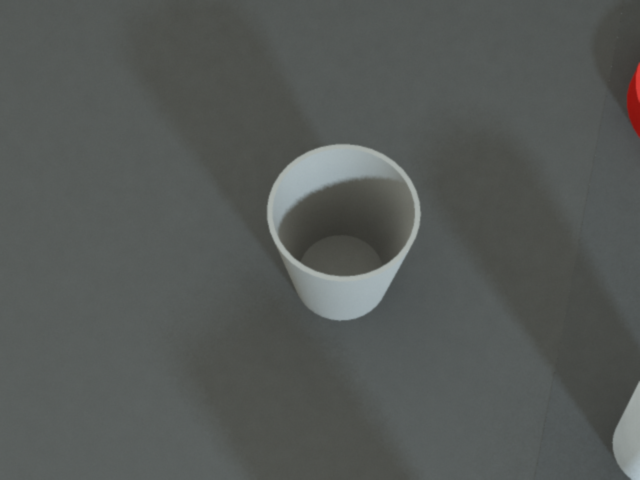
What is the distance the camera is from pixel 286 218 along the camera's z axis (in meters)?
0.657

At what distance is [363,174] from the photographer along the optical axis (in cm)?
65.6

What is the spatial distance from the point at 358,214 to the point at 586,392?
7.13 inches

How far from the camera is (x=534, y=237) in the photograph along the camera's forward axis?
2.362ft

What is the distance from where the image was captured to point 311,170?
0.649 m

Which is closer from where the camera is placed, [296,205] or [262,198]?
[296,205]

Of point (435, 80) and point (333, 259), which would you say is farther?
point (435, 80)

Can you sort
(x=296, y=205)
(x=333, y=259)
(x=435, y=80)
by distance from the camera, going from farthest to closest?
1. (x=435, y=80)
2. (x=333, y=259)
3. (x=296, y=205)

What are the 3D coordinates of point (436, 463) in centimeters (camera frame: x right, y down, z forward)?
(7.1, 13.6, 65.6)

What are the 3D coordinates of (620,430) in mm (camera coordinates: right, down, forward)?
(176, 111, 633)

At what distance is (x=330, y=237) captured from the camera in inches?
28.17

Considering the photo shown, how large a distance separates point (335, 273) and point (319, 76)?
0.510 feet

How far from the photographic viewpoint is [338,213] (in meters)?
0.695

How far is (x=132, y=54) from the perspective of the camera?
782 millimetres

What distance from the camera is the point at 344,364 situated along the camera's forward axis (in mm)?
683

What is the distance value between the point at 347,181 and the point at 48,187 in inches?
8.41

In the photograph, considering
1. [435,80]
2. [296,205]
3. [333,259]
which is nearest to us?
[296,205]

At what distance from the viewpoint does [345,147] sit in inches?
25.16

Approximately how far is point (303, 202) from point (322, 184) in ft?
0.054

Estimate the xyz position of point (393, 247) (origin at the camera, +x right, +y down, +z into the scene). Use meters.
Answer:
(0.046, 0.005, 0.677)

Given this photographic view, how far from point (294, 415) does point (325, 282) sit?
10.5cm

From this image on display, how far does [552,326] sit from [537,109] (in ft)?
0.534
